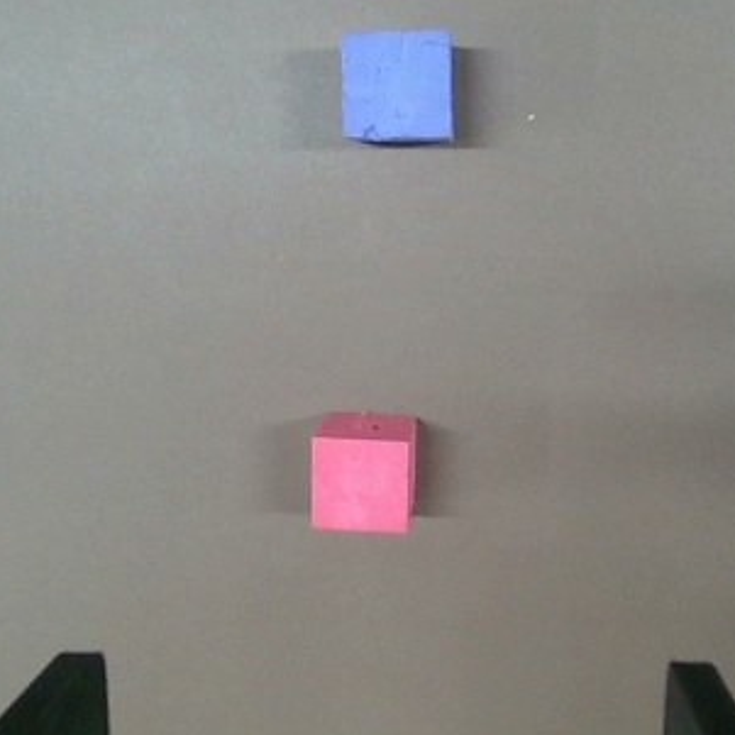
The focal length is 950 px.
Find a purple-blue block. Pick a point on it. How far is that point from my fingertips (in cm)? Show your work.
Where the fingertips would meet: at (387, 715), depth ≈ 16.4 cm
Purple-blue block: at (394, 67), depth ≈ 53.2 cm
Forward = object depth − fingertip depth = 53.2 − 16.4 = 36.8 cm
Right of the fingertips ≈ -1.9 cm
Down from the fingertips ≈ -22.5 cm
Distance = √(forward² + right² + down²) = √(36.8² + (-1.9)² + (-22.5)²) = 43.2 cm
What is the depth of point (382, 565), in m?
0.65
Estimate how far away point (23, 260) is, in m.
0.62
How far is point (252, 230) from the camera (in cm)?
61.0
